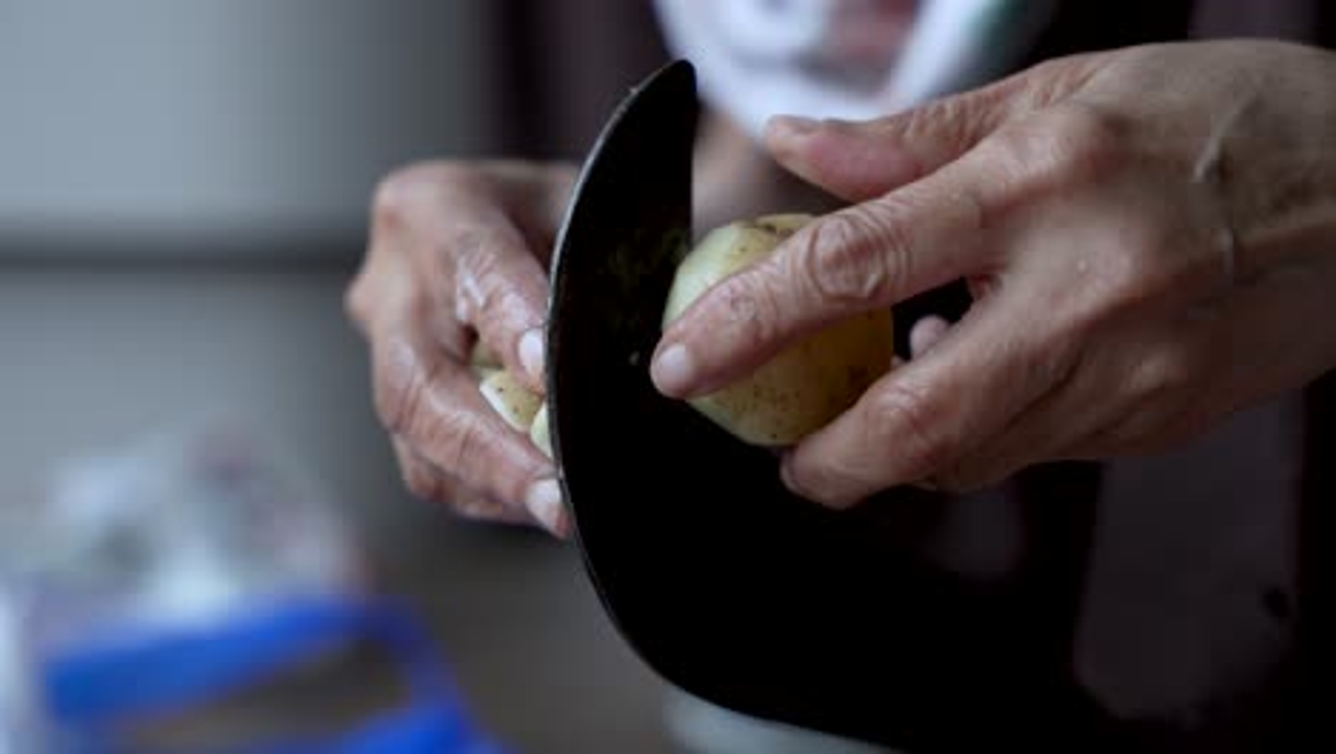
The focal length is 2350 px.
Find the distance between point x=1014, y=18 and the camera. Measure in centimeters. No need to be exact.
~65 cm
Tell me the distance from the viewpoint to the peeled potato @ x=792, y=369. Measure in centimeters. No need to be exact.
~52 cm
Please tell me the depth of point x=1137, y=649 as seen from the camera. Measure in centimeters. No need to be exact.
~65 cm
How big is the depth gap between point x=1063, y=629 and point x=606, y=361 (centimeters)? No need to be exact.
~14 cm
Could you work out the distance between point x=606, y=361 and the peeled potato @ x=792, y=369 (centimeters)? No need to be exact.
~4 cm
